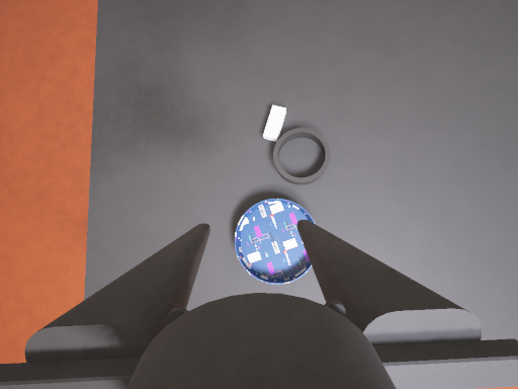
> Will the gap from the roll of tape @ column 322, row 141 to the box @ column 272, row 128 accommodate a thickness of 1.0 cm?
No
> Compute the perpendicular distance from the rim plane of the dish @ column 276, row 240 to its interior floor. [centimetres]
2.6
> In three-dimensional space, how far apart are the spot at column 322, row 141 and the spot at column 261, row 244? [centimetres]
19.3
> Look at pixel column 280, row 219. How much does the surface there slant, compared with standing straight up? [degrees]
90
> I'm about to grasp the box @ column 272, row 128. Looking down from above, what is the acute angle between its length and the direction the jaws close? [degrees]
70
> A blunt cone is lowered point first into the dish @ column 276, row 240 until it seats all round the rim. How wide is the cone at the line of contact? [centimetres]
12.5
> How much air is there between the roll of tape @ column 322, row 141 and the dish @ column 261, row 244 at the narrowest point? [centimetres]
3.3
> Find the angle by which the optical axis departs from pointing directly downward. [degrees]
11
